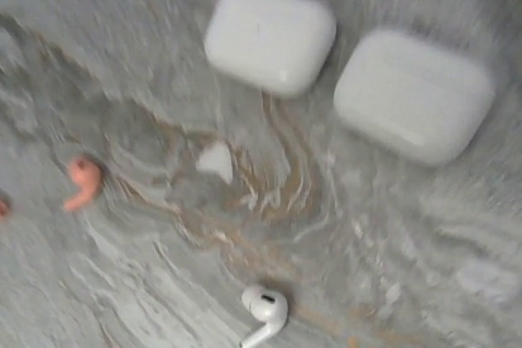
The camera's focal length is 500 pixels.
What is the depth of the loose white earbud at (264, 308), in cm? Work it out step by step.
Physical size: about 2.5 cm
Opposite edges: (264, 341), (265, 288)
Size in the image = sqrt((265 - 264)^2 + (341 - 288)^2) = 53 px
Depth = focal length * physical size / size in the image = 500 * 2.5 / 53 = 23.6 cm
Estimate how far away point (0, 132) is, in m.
0.302
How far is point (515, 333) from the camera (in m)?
0.192
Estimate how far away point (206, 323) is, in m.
0.242
